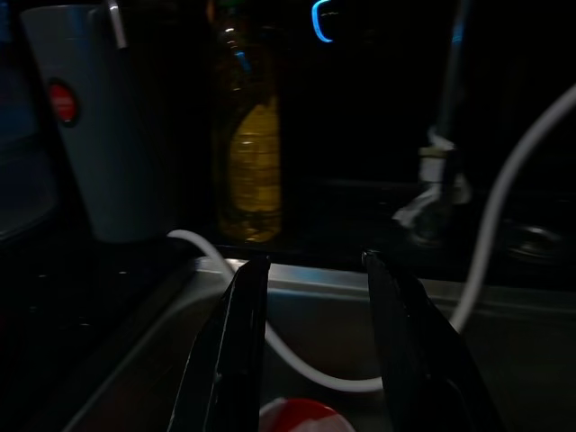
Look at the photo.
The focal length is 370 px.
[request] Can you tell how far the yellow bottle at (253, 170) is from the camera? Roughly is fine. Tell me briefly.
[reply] Depth: 41 centimeters.
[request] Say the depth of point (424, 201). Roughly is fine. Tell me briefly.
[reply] Roughly 35 centimeters.
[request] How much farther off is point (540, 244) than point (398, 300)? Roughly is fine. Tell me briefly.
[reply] Roughly 29 centimeters farther from the camera.
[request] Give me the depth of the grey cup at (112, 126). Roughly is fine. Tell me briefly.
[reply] Roughly 37 centimeters from the viewpoint.
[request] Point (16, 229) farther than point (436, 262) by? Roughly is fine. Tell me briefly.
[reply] Around 6 centimeters, I think.
